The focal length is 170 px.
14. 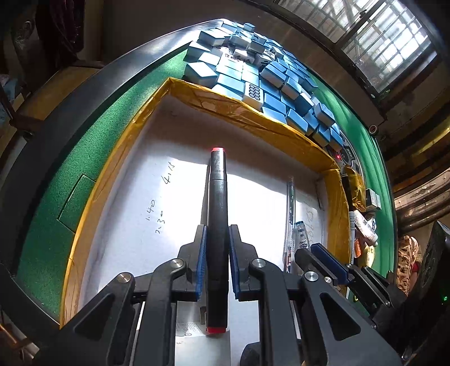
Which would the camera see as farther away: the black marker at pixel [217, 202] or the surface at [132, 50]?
the surface at [132, 50]
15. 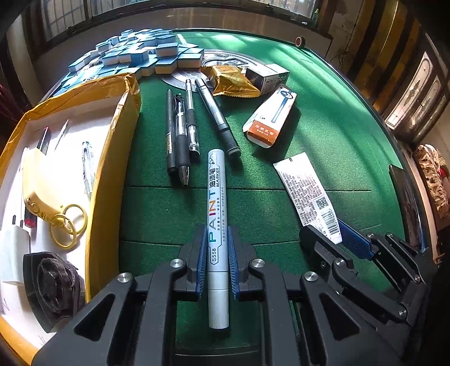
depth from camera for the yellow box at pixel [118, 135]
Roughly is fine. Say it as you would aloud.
one hundred fifteen millimetres
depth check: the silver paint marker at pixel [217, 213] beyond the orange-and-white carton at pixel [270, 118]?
nope
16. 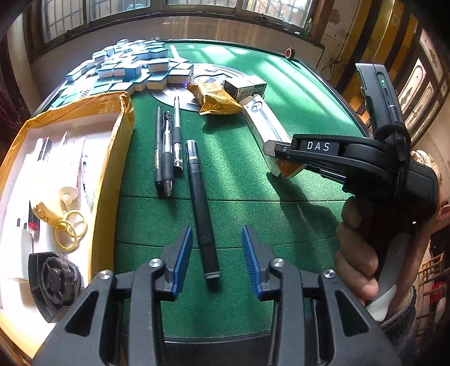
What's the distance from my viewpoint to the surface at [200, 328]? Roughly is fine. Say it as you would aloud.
one hundred ten millimetres
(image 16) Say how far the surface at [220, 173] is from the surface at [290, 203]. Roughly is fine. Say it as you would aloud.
eighty-seven millimetres
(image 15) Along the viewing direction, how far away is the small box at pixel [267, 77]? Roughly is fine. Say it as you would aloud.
two hundred millimetres
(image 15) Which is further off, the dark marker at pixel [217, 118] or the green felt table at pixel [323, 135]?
the green felt table
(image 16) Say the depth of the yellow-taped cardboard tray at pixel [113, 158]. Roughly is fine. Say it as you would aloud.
one hundred thirty-four millimetres
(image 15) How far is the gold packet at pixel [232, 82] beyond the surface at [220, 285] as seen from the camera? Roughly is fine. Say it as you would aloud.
ninety millimetres
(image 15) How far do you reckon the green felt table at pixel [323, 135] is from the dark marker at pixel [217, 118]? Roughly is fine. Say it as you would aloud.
one hundred fifty-one millimetres
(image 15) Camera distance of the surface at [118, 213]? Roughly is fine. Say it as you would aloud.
one hundred thirteen millimetres
